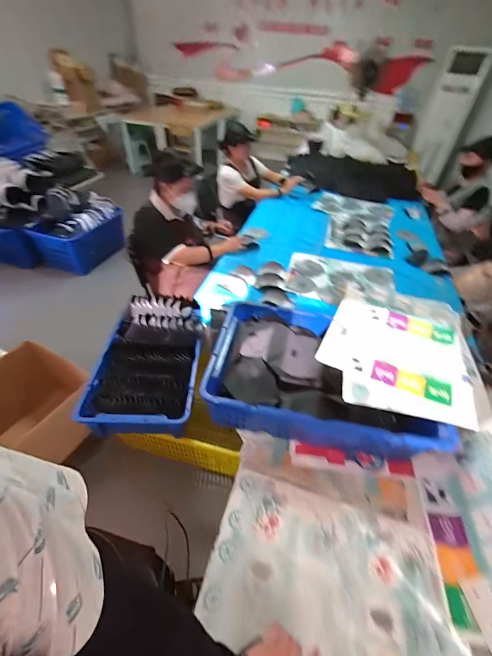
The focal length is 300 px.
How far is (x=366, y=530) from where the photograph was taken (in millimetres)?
715

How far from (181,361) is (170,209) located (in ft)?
2.639

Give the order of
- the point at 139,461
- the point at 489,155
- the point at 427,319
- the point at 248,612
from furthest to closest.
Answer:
the point at 489,155, the point at 139,461, the point at 427,319, the point at 248,612

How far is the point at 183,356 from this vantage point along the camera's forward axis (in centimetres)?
141.0

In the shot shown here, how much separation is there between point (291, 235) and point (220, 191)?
3.466 ft

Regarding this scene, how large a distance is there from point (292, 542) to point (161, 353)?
0.961 metres

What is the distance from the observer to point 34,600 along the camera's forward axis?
0.219m

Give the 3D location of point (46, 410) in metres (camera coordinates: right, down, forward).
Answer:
(-0.871, 0.362, 1.318)

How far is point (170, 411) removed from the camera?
3.811 feet

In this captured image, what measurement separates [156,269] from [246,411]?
1173 mm

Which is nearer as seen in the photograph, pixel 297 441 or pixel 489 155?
pixel 297 441

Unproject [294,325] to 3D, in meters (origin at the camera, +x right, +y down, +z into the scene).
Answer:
(0.176, -0.011, 1.071)

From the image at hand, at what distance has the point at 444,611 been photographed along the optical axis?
0.618 m

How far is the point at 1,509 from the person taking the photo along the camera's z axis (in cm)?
19.7

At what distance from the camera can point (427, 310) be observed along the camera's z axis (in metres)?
1.100

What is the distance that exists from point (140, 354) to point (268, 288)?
67.8 cm

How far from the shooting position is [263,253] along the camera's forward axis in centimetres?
167.0

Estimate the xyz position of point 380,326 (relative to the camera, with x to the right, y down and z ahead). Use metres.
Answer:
(0.465, -0.006, 1.027)

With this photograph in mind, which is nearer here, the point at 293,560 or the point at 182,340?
the point at 293,560

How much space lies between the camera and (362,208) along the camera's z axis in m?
2.342

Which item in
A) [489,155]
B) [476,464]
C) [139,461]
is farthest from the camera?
[489,155]

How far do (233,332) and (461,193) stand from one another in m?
2.247

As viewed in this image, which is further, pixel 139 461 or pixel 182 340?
pixel 139 461
